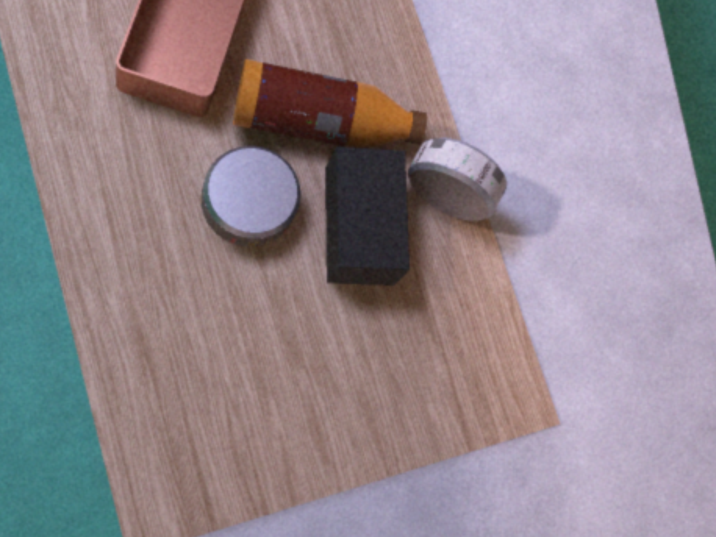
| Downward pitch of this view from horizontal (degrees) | 70 deg |
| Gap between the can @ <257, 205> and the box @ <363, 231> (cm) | 3 cm |
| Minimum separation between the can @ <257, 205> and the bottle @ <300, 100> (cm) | 2 cm |
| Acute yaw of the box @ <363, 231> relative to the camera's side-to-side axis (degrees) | 89 deg |
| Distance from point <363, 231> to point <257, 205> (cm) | 9 cm |
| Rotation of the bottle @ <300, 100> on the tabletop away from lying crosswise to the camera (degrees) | 7 deg |
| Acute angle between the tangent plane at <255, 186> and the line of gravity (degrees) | 90 deg |
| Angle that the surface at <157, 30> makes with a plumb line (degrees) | 90 deg |
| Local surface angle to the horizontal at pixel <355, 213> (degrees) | 0 deg |
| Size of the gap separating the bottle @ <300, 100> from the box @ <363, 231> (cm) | 1 cm |
